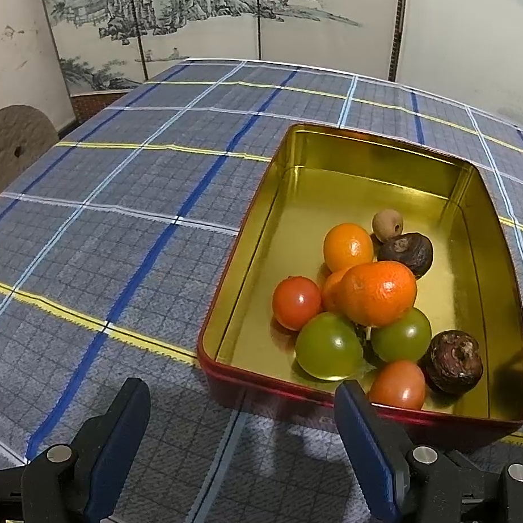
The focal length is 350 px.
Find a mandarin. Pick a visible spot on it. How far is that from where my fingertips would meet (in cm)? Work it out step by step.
Where the fingertips would meet: pixel (239, 383), depth ~ 13.1 cm
Mandarin: pixel (375, 291), depth ~ 15.1 cm
Ahead = object depth - fingertip depth = 15.1 - 13.1 = 2.0 cm
Right of the fingertips ~ 6.2 cm
Down from the fingertips ~ -3.5 cm
Straight-line distance = sqrt(ahead**2 + right**2 + down**2) = sqrt(2.0**2 + 6.2**2 + (-3.5)**2) = 7.4 cm
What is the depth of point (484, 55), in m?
0.548
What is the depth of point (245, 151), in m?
0.338
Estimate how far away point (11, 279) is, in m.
0.249
